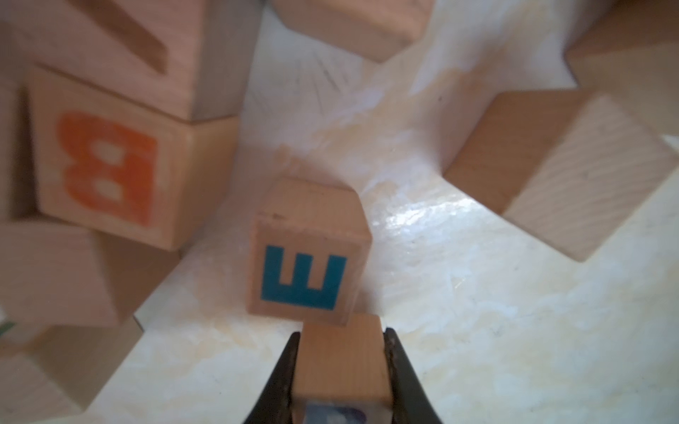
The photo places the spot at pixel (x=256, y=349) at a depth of 11.1 centimetres.
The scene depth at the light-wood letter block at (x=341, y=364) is 7.5 centimetres.
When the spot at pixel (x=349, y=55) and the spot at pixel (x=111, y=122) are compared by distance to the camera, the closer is the spot at pixel (x=111, y=122).
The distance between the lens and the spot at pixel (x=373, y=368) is 7.5 centimetres.
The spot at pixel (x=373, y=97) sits 7.1 centimetres from the camera.
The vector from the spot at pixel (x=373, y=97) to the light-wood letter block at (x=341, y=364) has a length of 7.8 centimetres.
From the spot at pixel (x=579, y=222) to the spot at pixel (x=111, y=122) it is 10.2 centimetres.
